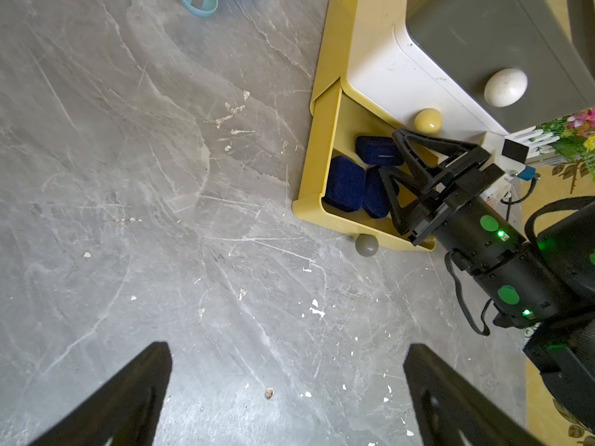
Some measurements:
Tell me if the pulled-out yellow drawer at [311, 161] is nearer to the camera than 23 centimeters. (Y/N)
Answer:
N
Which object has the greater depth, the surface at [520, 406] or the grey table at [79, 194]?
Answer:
surface at [520, 406]
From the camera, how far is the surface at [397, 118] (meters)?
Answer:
0.303
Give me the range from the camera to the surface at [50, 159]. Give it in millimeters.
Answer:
190
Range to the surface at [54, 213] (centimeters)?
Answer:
18.9
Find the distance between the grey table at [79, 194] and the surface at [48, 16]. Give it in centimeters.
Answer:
14.6
